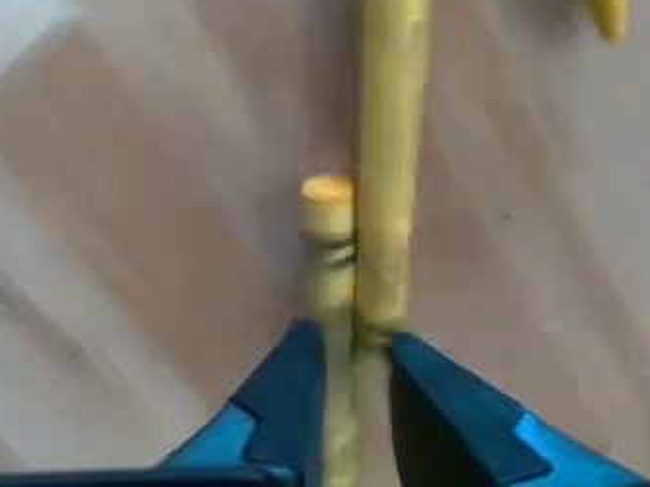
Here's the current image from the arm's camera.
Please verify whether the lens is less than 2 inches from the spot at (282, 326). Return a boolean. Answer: False
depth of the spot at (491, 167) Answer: Roughly 10.2 centimetres.
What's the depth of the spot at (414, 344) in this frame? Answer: Roughly 9.9 centimetres.
